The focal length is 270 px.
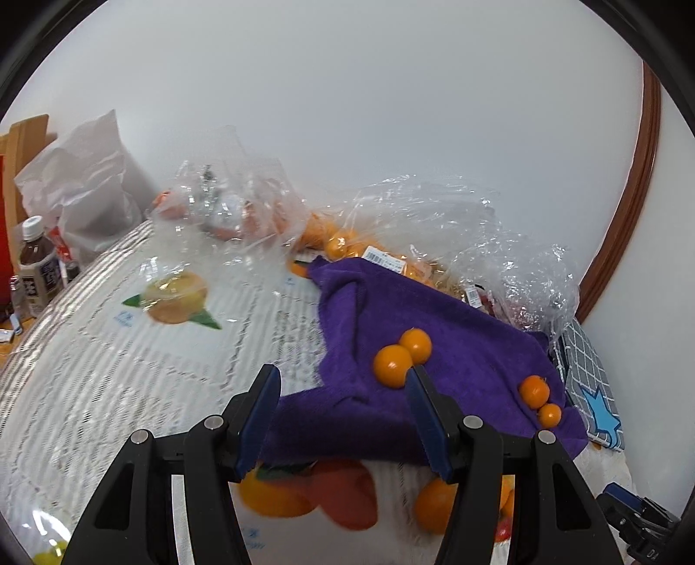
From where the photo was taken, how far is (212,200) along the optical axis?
0.243 meters

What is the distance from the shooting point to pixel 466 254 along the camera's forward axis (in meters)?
0.404

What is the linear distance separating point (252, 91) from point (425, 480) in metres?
0.523

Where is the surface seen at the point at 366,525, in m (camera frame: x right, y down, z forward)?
(0.013, 0.128, 0.112)

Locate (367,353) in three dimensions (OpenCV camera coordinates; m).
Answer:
(0.021, 0.047, 0.232)

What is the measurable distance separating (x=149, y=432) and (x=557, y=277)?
20.42 inches

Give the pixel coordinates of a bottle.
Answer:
(37, 265)

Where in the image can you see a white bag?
[83,183]

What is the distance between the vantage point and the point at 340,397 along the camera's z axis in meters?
0.141

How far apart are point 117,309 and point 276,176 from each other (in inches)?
8.44

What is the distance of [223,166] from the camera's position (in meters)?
0.255

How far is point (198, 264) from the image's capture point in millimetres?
232

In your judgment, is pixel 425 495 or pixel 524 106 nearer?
pixel 425 495

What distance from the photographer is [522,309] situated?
39.5 cm

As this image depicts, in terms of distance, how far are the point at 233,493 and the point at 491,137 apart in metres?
0.572

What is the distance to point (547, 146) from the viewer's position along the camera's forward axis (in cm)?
35.7

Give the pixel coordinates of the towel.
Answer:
(461, 348)

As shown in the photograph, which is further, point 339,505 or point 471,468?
point 339,505

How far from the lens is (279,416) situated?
0.433ft

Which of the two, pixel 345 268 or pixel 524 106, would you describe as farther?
pixel 524 106
